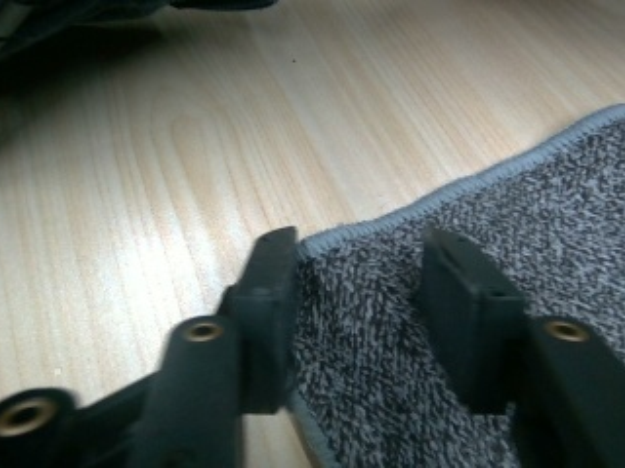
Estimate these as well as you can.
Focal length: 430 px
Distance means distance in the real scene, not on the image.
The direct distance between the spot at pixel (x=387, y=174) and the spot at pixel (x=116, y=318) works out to 0.088 m.
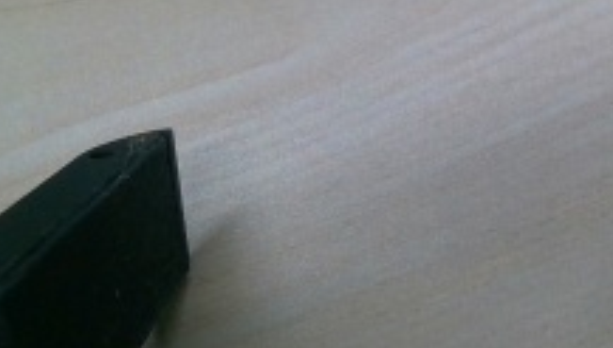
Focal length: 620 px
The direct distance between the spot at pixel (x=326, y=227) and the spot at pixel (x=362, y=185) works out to 0.010 m.
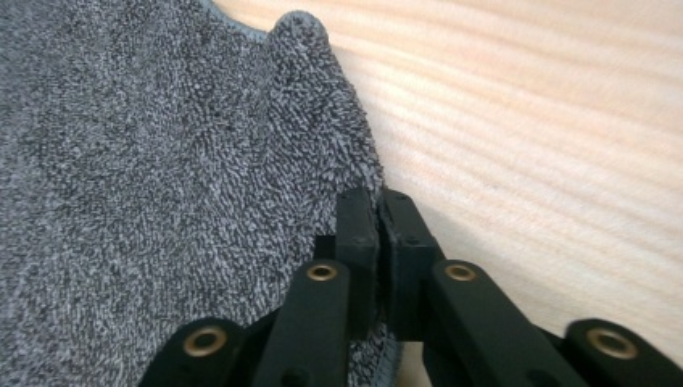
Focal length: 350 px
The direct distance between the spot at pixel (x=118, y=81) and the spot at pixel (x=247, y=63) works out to 0.070 m.
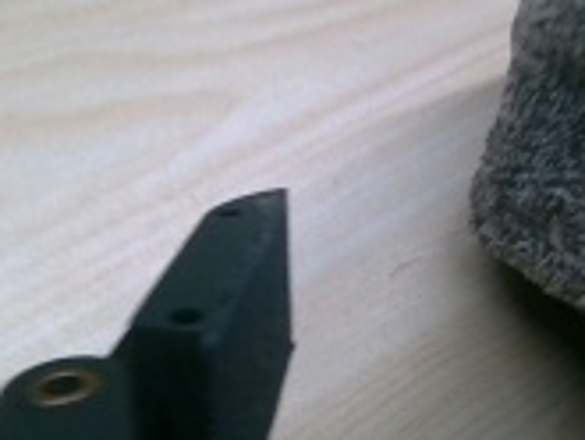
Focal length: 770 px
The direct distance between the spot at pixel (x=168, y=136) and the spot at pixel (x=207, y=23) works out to 0.039 m.
